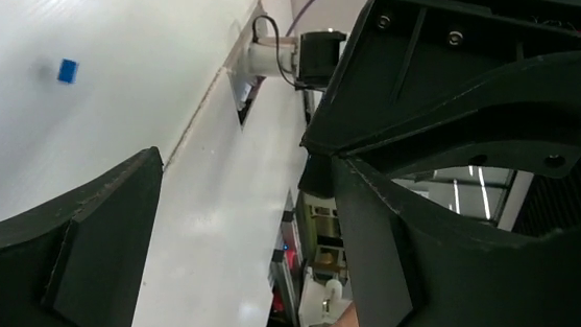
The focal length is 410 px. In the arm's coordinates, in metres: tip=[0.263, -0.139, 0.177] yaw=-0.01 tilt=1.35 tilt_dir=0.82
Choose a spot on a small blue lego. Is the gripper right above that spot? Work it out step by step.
Small blue lego: pixel (68, 66)
Going straight down, the gripper lands: left of the image
Offset right in the image ≈ 0.095 m
Offset up in the image ≈ 0.041 m
Image right, in the arm's axes = (cos(yaw), sin(yaw)) = (cos(-0.01), sin(-0.01)) = (1.000, -0.010)
Image up, in the arm's axes = (-sin(yaw), cos(yaw)) = (0.010, 1.000)
Move = offset right · image right + offset up · image up = 0.095 · (1.000, -0.010) + 0.041 · (0.010, 1.000) = (0.095, 0.040) m
Goal = tip + move = (0.263, -0.139) + (0.095, 0.040) = (0.358, -0.099) m
Length of the move = √(0.095² + 0.040²) = 0.103 m
Lined up (within 0.02 m)? 0.103 ≥ 0.02, so no
